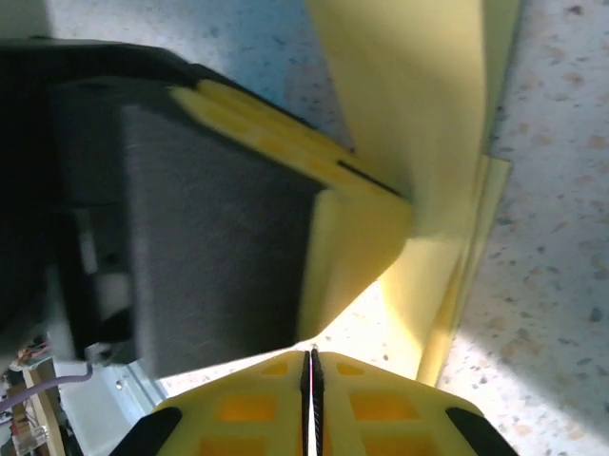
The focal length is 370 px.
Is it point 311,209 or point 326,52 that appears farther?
point 326,52

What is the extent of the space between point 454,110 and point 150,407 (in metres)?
0.349

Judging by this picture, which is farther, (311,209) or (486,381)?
(486,381)

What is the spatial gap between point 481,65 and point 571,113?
2.1 centimetres

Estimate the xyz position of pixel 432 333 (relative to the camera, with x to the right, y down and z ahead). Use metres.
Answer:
(0.036, 0.029, 0.105)

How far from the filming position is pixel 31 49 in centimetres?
6.1

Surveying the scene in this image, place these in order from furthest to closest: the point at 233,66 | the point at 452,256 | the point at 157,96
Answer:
the point at 233,66, the point at 452,256, the point at 157,96

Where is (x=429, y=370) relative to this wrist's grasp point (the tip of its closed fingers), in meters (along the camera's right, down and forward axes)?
(0.035, 0.006, 0.016)

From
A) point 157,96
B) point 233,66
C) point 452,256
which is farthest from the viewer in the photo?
point 233,66

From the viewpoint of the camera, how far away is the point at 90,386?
508 mm

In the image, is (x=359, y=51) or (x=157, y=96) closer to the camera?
(x=157, y=96)

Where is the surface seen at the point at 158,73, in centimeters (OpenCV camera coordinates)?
(-3.5, -3.8, 8.8)

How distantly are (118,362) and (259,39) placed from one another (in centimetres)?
11.1

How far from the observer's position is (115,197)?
0.067 meters

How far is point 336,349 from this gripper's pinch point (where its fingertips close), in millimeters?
46

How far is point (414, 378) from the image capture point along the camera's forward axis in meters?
0.114

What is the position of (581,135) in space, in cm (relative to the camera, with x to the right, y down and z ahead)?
(5.4, -1.9, 7.2)

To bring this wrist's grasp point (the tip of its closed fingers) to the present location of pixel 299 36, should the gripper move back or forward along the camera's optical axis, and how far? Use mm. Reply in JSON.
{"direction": "forward", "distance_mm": 24}

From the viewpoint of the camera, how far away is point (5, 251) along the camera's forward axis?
0.063 meters

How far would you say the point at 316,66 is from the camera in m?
0.115

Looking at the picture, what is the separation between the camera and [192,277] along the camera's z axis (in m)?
0.069

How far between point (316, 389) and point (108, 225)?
0.166ft

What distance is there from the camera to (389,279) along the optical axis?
4.43 inches

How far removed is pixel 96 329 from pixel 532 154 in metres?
0.104

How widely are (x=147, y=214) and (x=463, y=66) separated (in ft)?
0.245

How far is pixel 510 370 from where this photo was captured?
0.092 metres

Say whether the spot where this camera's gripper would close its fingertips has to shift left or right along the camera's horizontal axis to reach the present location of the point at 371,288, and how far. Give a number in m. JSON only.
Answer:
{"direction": "right", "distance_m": 0.020}
